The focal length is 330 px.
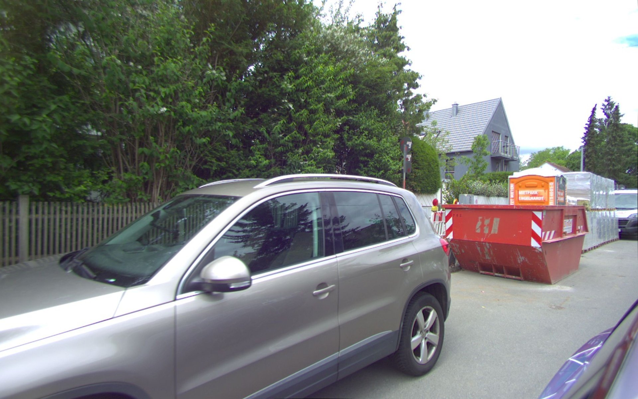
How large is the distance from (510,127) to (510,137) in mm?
947

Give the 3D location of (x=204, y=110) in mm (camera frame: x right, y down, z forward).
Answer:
(-1720, -1286, 5159)

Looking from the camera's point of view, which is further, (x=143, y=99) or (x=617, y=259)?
(x=617, y=259)

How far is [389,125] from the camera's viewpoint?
8.58 m

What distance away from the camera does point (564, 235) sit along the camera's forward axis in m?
5.74

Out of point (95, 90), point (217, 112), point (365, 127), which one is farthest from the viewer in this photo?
point (365, 127)

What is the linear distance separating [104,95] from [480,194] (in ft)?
39.5

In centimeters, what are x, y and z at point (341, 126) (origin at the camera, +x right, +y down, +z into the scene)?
(64, -160, 791)

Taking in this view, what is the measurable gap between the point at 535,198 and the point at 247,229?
8340 millimetres

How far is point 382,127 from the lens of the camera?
327 inches

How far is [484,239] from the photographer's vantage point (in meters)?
6.27

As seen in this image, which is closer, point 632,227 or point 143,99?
point 143,99

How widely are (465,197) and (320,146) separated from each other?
6827 mm

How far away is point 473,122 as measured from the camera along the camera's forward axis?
3162 cm

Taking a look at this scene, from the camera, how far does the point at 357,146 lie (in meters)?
7.65

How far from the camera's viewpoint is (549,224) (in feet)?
18.6

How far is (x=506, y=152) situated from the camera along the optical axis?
3075 cm

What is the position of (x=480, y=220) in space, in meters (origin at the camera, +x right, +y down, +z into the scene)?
(3.20, 0.46, 6.37)

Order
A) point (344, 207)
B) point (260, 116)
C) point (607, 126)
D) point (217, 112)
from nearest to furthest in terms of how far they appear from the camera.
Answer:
point (344, 207), point (217, 112), point (260, 116), point (607, 126)

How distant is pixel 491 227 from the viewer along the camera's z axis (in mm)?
6202

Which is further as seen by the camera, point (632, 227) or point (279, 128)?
point (632, 227)

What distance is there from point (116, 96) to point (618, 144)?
56.4 m

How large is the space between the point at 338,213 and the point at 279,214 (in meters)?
0.66
